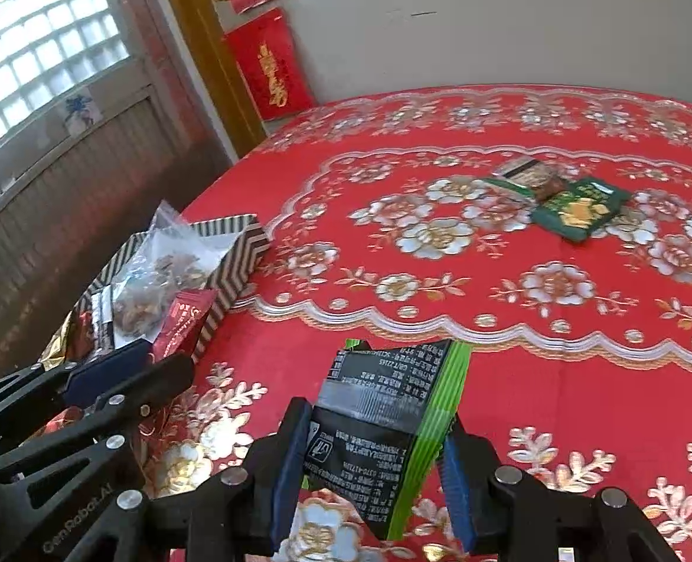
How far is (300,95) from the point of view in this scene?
736mm

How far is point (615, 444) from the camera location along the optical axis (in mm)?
128

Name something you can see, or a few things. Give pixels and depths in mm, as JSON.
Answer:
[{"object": "black-and-green pack", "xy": [384, 427], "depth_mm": 94}]

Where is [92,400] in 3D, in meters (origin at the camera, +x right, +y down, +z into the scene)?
(-0.122, 0.053, 0.135)

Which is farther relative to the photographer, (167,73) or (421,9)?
(167,73)

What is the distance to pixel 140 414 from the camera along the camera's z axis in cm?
11.5

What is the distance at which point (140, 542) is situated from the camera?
49 mm

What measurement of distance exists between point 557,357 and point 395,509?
13.9cm

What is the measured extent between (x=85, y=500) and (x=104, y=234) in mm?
664

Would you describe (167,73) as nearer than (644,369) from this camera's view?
No

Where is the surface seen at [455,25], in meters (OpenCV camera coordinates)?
(0.186, -0.469, 0.519)

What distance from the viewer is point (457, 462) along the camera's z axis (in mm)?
77

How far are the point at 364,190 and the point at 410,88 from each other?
1.364ft

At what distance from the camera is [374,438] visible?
94mm

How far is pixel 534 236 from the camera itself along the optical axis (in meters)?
0.25

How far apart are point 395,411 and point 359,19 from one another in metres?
0.73

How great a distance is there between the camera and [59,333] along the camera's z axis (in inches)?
12.36

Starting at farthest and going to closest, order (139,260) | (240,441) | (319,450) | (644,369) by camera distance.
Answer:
(139,260) → (240,441) → (644,369) → (319,450)
